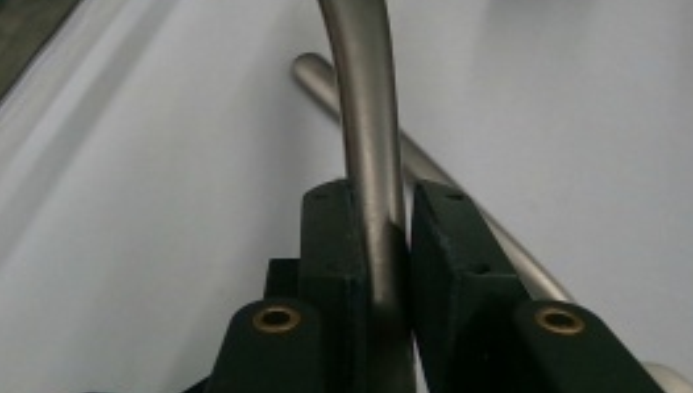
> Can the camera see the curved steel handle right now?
Yep
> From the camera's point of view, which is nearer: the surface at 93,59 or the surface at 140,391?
It's the surface at 140,391.
